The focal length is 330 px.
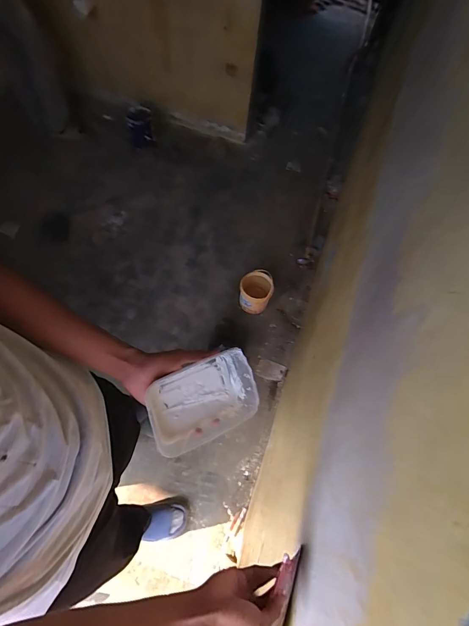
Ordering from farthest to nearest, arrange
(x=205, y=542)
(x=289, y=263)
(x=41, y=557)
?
(x=289, y=263)
(x=205, y=542)
(x=41, y=557)

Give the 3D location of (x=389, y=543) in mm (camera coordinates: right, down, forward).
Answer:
(147, 219, 314)

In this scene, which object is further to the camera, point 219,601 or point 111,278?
point 111,278

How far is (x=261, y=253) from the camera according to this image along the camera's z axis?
1830 mm

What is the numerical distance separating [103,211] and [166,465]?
129.8 centimetres

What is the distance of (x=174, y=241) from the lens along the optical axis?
1.780 metres

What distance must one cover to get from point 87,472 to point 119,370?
0.137m

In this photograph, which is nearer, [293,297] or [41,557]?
[41,557]

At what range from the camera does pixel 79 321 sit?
459 mm

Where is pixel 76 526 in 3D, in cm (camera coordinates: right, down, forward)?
(-19.3, 26.0, 40.3)

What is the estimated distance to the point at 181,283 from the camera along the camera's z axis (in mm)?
1706

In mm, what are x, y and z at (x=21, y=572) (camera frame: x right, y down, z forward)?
(-215, 262, 334)

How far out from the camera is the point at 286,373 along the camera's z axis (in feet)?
4.890

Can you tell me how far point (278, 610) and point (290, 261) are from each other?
1.516 m

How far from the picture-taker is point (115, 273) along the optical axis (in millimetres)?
1605

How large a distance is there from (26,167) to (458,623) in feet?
7.223

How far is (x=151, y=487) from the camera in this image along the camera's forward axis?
122.5cm

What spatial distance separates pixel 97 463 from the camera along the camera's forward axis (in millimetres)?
428

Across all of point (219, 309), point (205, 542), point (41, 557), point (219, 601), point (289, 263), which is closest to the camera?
point (41, 557)

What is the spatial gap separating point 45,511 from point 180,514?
97.9 centimetres

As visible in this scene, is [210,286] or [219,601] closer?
[219,601]

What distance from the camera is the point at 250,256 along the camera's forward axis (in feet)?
5.989

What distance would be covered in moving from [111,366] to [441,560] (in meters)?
0.420
